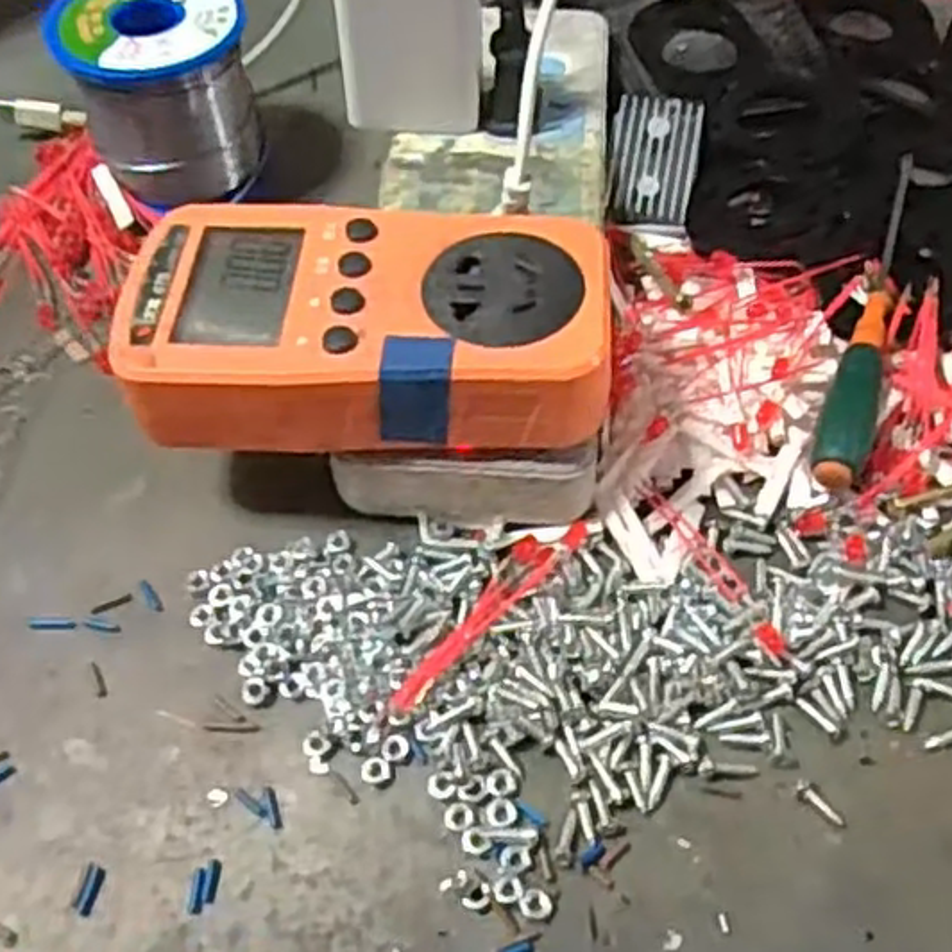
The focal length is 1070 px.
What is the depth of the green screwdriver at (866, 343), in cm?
34.7
